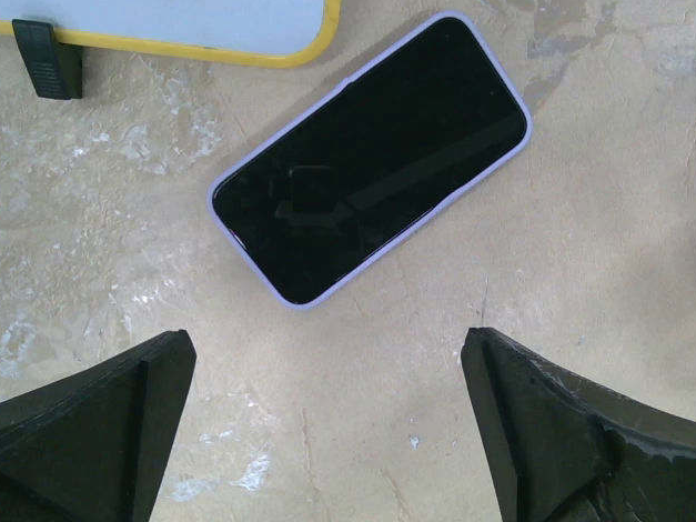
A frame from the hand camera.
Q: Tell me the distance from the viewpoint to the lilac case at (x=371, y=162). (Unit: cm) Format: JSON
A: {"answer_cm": 22.3}
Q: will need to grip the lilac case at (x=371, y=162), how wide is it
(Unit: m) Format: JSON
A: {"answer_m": 0.074}
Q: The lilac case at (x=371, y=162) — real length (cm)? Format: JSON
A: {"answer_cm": 14.9}
